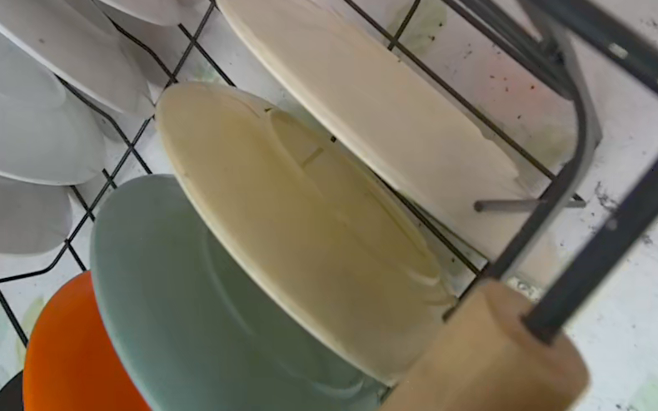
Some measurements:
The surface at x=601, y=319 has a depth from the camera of 9.5 in.
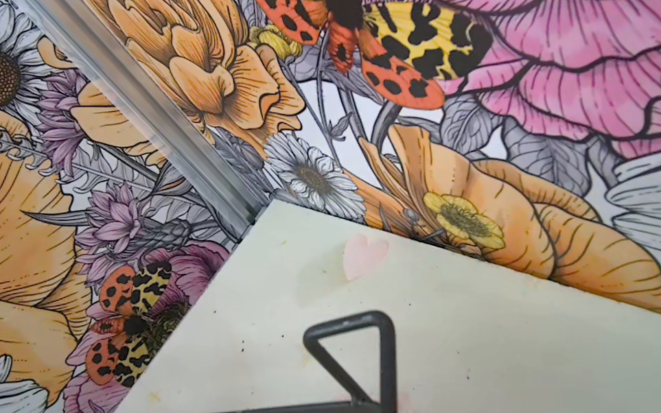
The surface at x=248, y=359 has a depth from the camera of 17.3 in.
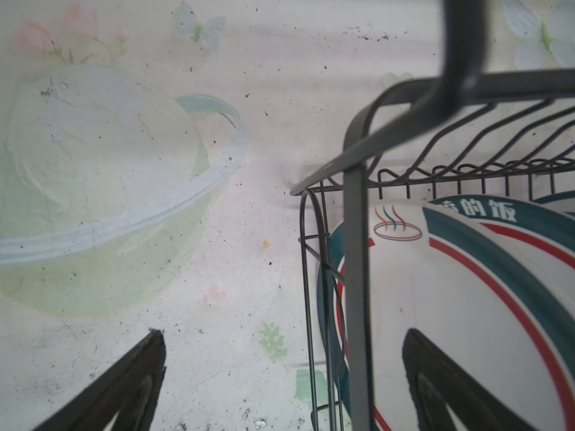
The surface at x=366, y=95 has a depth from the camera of 9.2 in.
